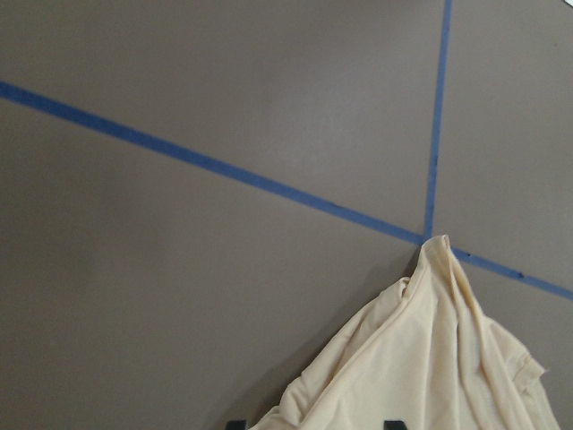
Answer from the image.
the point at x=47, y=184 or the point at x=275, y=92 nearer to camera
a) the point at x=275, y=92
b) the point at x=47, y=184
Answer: b
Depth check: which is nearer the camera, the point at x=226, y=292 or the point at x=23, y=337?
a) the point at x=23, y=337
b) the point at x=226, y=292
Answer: a
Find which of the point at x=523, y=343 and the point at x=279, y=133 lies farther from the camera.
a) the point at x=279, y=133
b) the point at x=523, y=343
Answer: b
